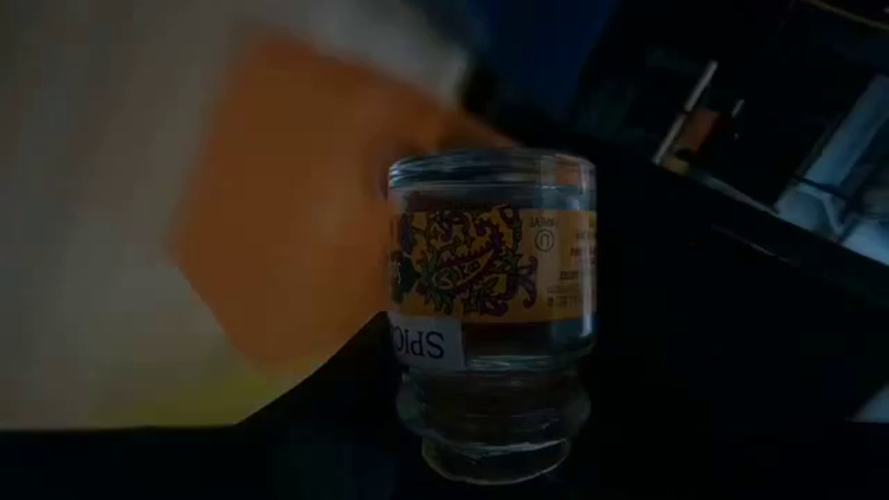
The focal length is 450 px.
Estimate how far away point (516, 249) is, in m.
0.079
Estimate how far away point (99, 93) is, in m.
0.139
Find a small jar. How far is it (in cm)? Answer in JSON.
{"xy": [492, 261], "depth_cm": 7.9}
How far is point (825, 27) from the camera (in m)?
1.900
